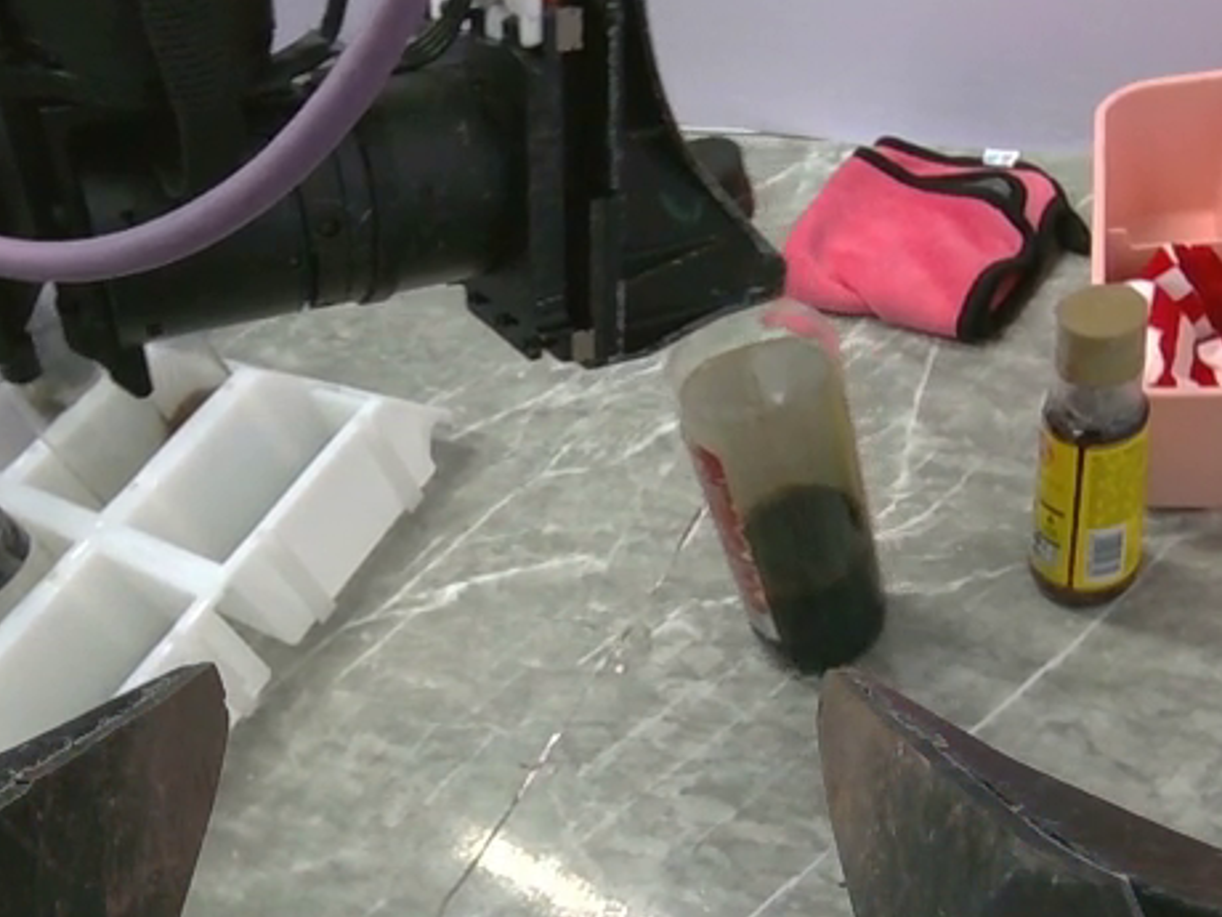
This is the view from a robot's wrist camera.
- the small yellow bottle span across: 1.5 inches
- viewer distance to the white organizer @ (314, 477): 22.7 inches
